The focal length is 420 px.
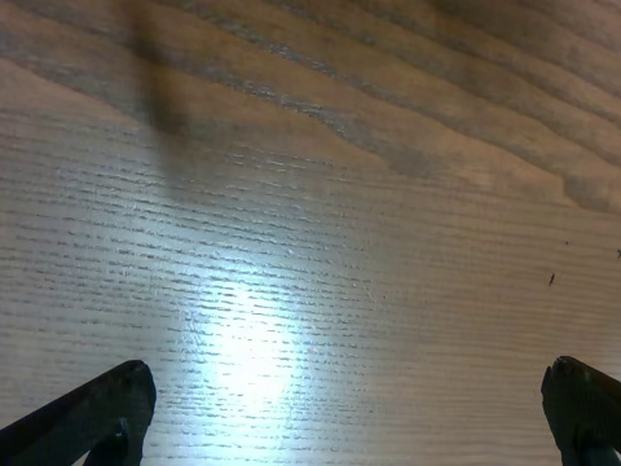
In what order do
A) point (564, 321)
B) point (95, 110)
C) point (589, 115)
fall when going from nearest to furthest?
1. point (95, 110)
2. point (589, 115)
3. point (564, 321)

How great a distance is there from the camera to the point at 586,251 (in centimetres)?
18.5

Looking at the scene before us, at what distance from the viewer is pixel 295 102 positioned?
5.68 inches

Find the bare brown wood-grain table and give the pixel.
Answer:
(320,194)

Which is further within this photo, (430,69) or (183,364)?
(183,364)

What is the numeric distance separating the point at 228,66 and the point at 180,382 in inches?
4.98

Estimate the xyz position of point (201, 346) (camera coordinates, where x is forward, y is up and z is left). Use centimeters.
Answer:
(17.5, -4.6, 4.4)

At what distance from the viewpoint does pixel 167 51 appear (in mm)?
134

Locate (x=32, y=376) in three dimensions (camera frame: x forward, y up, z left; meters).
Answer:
(0.170, -0.055, 0.106)

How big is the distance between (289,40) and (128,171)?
69 millimetres

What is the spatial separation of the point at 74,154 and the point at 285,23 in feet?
0.262

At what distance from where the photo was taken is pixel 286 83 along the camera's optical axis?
142 millimetres

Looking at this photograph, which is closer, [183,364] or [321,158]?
[321,158]

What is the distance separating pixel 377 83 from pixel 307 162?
0.037m

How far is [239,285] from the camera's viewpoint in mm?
167

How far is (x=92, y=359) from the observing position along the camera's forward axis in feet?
0.560

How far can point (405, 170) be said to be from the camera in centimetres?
15.8

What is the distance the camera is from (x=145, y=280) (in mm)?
162
